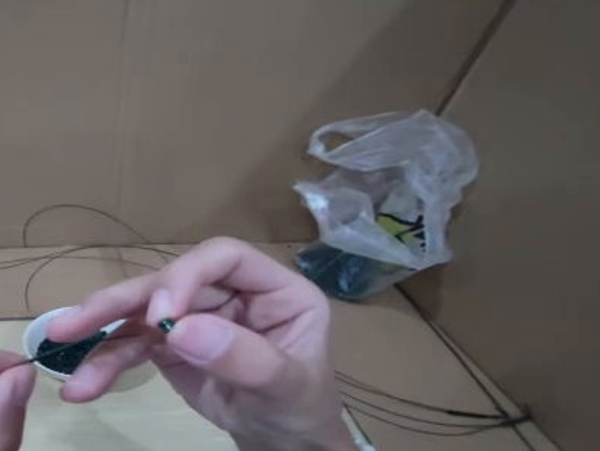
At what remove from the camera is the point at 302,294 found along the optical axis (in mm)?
170

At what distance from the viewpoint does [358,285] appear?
0.642 metres

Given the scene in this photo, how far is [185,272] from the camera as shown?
133 millimetres

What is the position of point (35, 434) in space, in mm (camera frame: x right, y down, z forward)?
(-212, 236, 337)

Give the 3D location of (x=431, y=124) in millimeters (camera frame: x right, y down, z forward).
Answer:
(111, -120, 595)

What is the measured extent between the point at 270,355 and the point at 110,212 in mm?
550

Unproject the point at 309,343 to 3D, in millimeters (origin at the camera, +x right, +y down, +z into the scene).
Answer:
(5, 52, 168)

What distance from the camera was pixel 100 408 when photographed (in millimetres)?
387

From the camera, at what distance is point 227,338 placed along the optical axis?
0.411 feet

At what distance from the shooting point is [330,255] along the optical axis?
682 mm

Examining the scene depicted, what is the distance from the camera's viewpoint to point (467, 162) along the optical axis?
24.52 inches

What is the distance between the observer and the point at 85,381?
11.0 centimetres

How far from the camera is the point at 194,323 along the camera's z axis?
123 mm
